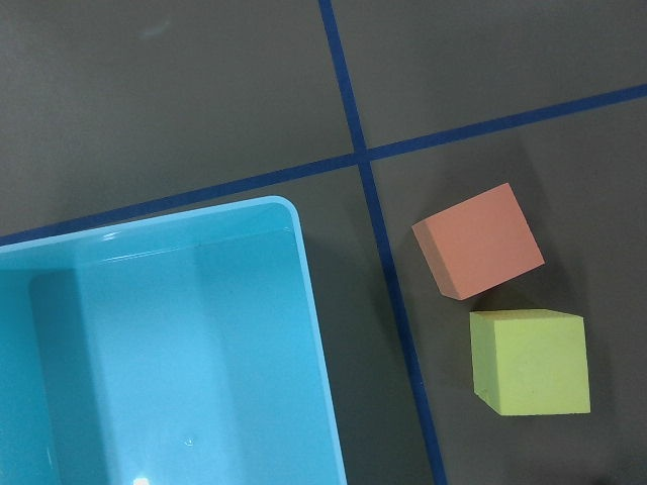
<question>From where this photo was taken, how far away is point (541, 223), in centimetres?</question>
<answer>roughly 37.4cm</answer>
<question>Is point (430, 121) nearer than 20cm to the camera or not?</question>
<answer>no</answer>
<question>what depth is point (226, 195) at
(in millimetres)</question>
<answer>roughly 382mm</answer>
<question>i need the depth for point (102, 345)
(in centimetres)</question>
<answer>roughly 37.5cm</answer>
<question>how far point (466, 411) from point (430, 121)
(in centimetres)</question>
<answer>roughly 23.3cm</answer>
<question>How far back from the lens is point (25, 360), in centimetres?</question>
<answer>roughly 36.3cm</answer>
